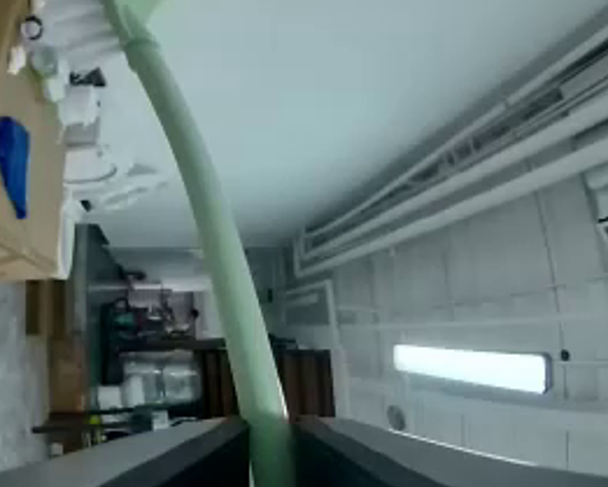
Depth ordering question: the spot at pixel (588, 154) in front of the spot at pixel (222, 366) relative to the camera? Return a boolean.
true

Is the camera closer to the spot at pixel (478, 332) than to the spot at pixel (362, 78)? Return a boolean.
false

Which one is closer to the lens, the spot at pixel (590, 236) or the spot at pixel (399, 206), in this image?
the spot at pixel (590, 236)

